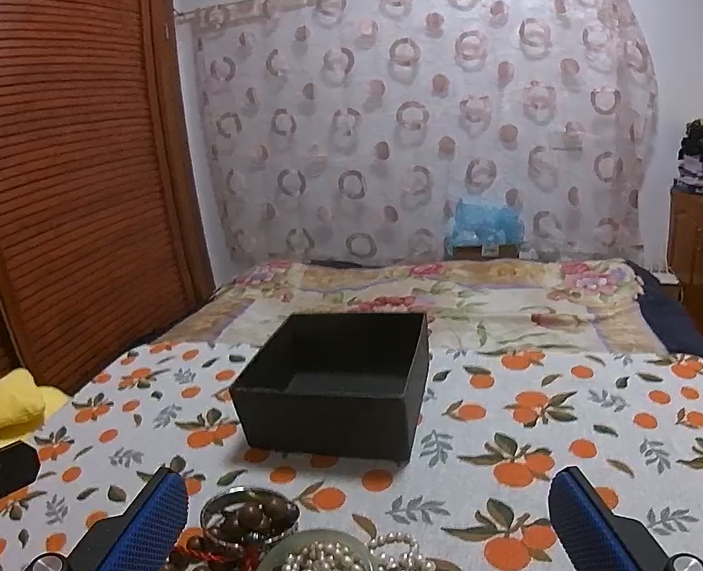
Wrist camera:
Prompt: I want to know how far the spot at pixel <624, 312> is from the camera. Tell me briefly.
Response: Roughly 107 centimetres from the viewpoint.

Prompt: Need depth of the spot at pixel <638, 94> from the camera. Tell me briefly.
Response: Approximately 166 centimetres.

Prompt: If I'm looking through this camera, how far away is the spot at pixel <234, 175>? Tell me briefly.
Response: I'd estimate 234 centimetres.

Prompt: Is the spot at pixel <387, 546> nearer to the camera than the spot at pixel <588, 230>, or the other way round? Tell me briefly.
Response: It's the spot at pixel <387, 546>.

